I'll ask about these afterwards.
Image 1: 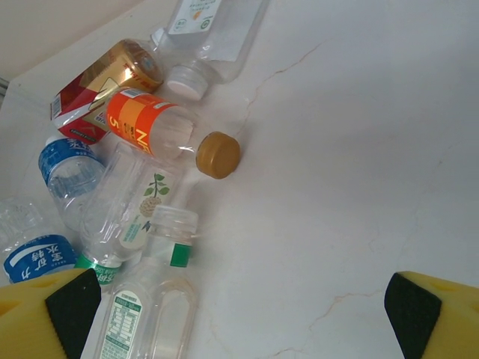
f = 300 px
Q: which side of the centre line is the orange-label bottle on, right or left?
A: Left.
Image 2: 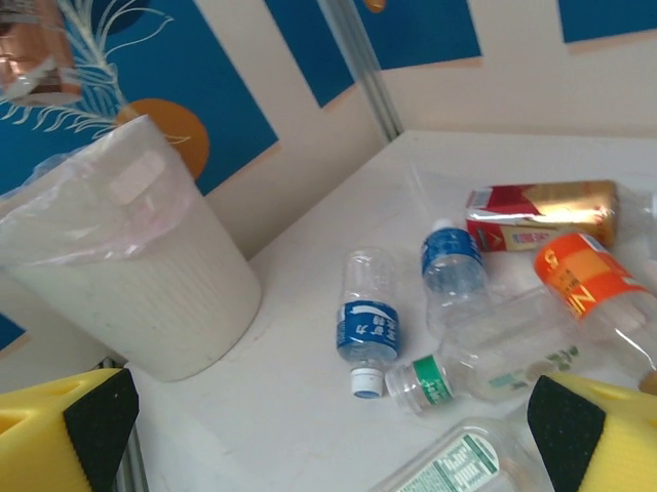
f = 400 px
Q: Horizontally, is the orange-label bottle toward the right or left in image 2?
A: Right.
